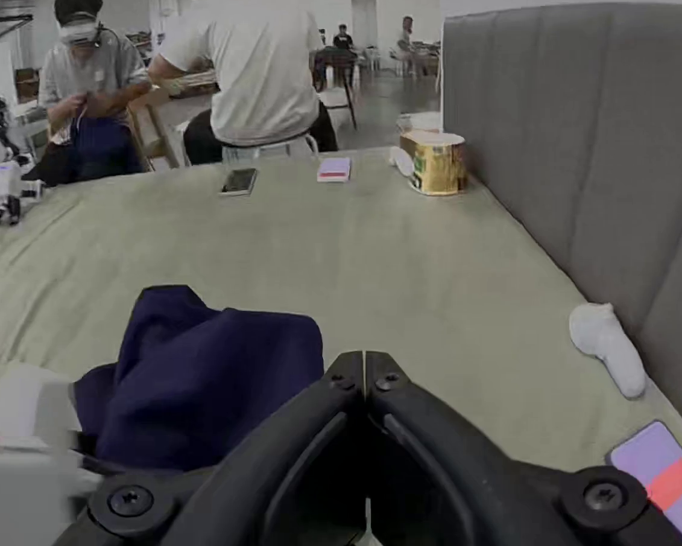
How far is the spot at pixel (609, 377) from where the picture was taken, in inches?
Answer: About 11.4 inches.
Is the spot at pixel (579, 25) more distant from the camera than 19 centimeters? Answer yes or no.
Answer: Yes.
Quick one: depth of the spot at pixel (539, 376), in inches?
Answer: About 12.4 inches.
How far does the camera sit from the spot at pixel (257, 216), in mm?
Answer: About 659 millimeters.
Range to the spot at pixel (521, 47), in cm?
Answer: About 40.9 centimeters.
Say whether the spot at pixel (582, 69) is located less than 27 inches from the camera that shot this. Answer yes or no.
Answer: Yes.
